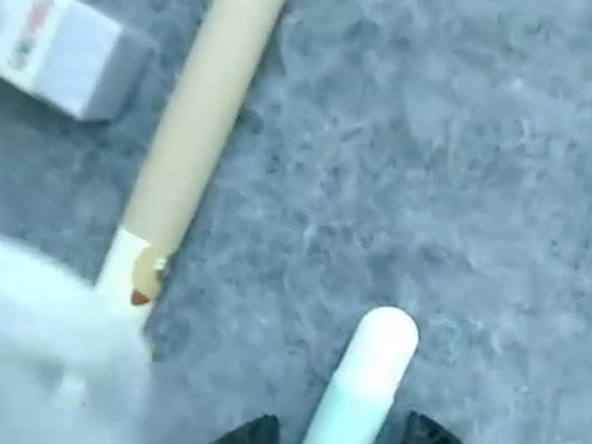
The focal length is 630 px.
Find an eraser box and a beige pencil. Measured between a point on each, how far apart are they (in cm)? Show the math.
Eraser box: pixel (17, 30), depth ≈ 9.6 cm
Beige pencil: pixel (198, 122), depth ≈ 10.4 cm
Offset in the image plane ≈ 2.8 cm
Depth offset = 10.4 − 9.6 = 0.8 cm
Straight-line distance = √(offset in the image plane² + depth offset²) = √(2.8² + 0.8²) = 2.9 cm
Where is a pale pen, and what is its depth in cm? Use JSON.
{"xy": [351, 402], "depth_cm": 11.5}
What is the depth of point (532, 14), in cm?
10.4
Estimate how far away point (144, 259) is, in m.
0.109
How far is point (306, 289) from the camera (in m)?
0.118
